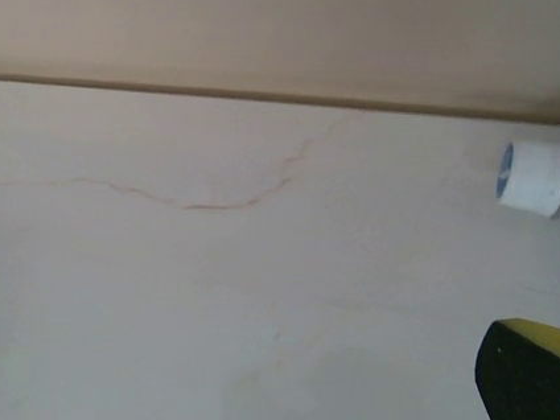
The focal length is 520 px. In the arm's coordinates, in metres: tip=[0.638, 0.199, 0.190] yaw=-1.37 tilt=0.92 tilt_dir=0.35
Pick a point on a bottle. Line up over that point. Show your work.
Bottle: at (555, 181)
Going straight down, the gripper lands at: (289, 374)
Gap right in the picture ≈ 0.111 m
Gap up in the picture ≈ 0.068 m
Picture right, in the arm's axes = (cos(yaw), sin(yaw)) = (cos(-1.37), sin(-1.37)) = (0.199, -0.980)
Picture up, in the arm's axes = (-sin(yaw), cos(yaw)) = (0.980, 0.199)
Move = gap right × picture right + gap up × picture up = 0.111 × (0.199, -0.980) + 0.068 × (0.980, 0.199) = (0.089, -0.095) m
New position = tip + move = (0.638, 0.199) + (0.089, -0.095) = (0.727, 0.104) m
Length of the move = √(0.089² + (-0.095)²) = 0.130 m
Lined up before the move (within 0.02 m)? 0.130 ≥ 0.02, so no
